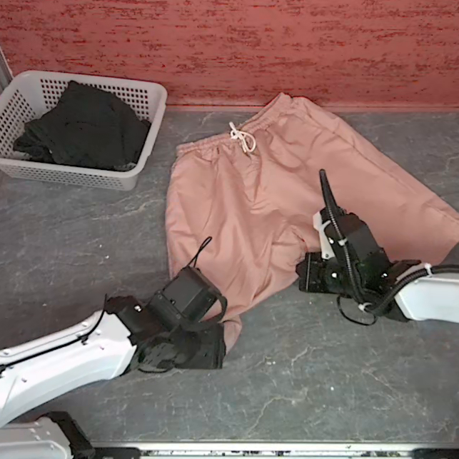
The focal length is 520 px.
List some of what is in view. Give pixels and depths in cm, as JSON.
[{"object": "white plastic basket", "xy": [23, 96], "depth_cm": 116.0}, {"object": "black shorts", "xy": [72, 130], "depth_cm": 108.0}]
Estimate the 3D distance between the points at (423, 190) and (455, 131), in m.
0.219
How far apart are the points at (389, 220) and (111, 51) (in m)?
0.693
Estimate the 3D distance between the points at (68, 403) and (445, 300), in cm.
60.1
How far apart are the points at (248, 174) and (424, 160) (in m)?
0.398
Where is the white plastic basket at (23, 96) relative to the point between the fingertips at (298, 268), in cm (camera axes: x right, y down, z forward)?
-59.3, -34.1, 20.6
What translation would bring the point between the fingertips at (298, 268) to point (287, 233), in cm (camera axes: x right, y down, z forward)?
-1.7, -6.0, 3.1
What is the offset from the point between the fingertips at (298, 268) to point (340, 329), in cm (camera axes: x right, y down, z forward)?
6.9, 9.7, -5.1
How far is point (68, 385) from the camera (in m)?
0.533
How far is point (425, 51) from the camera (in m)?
1.139
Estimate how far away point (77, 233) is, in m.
1.017
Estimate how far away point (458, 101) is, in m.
1.272
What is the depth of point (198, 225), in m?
1.009
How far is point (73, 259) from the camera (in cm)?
98.2
